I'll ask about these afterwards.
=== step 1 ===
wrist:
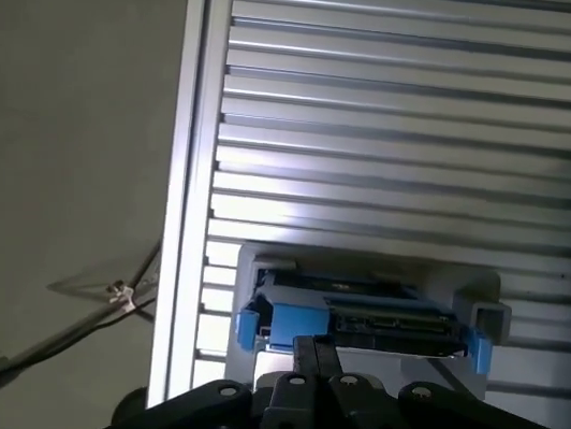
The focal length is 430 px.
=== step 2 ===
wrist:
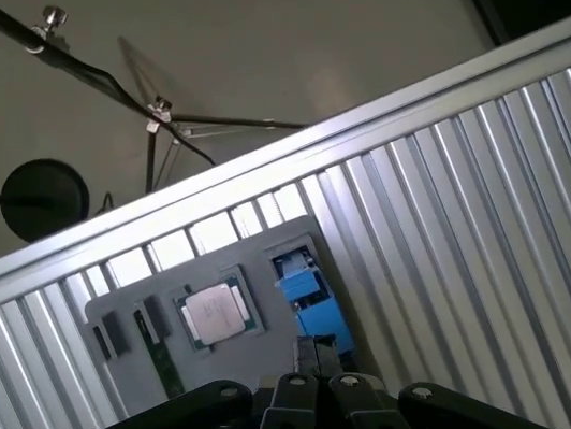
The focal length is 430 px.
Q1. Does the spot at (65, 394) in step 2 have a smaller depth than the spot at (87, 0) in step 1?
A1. yes

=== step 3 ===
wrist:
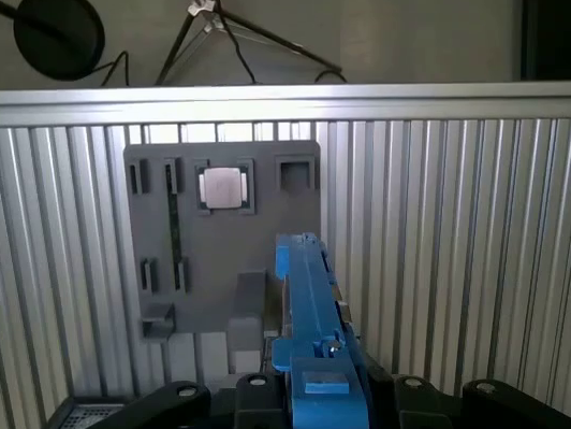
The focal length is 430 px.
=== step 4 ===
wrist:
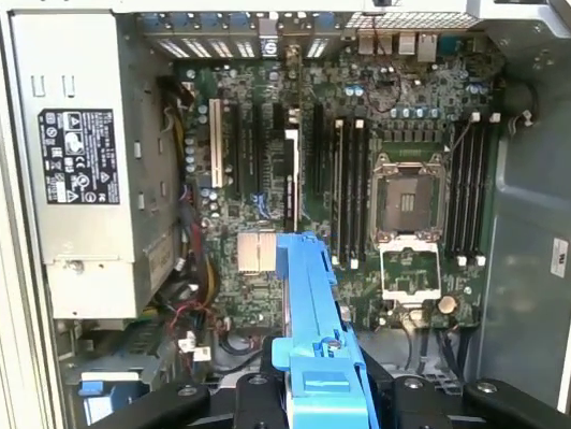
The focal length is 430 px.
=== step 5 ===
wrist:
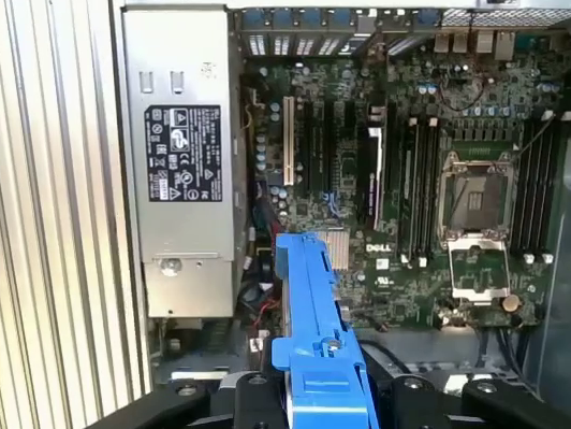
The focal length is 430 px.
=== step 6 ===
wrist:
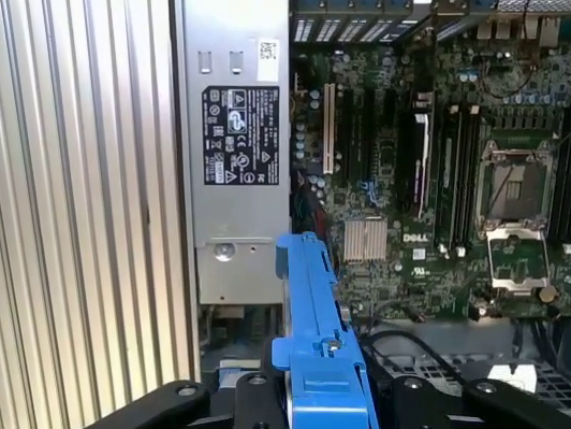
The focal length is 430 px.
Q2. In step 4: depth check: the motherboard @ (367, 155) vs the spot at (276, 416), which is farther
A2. motherboard @ (367, 155)

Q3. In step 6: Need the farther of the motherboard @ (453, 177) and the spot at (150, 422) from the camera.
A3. motherboard @ (453, 177)

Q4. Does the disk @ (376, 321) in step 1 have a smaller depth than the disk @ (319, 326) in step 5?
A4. no

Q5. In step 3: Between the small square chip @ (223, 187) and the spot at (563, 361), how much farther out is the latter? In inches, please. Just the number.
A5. 2.9

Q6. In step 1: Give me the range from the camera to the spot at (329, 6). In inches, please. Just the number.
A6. 14.2

